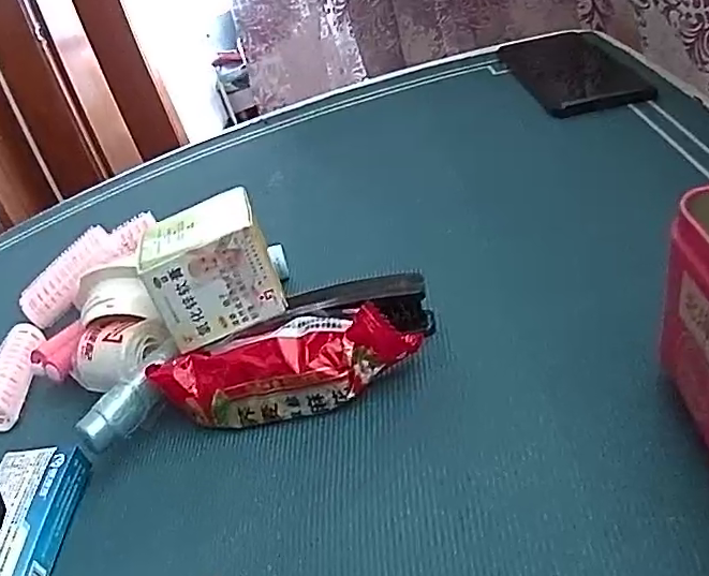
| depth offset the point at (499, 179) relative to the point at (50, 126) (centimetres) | -106.2 |
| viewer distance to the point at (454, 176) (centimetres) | 39.1 |
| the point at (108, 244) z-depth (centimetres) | 40.1 |
